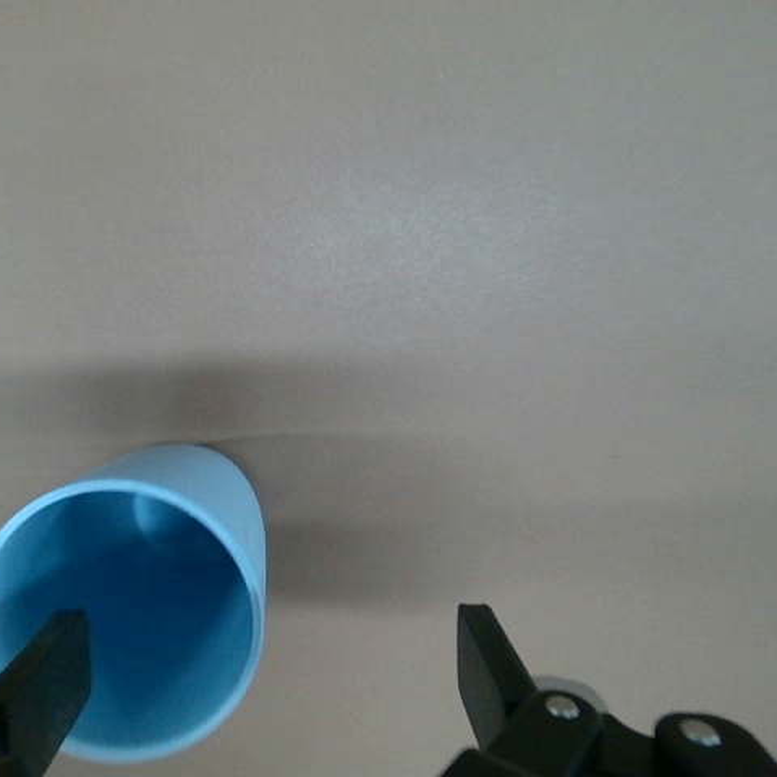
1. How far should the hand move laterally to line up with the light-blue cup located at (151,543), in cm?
My estimate is 5.8 cm to the left.
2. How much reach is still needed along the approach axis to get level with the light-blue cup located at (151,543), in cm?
10.1 cm.
